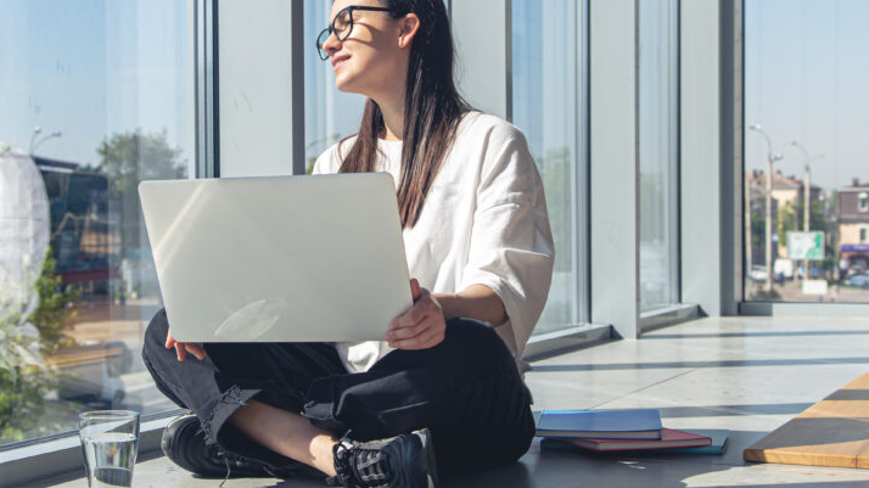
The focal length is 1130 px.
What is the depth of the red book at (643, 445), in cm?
209.2
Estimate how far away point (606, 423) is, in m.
2.188
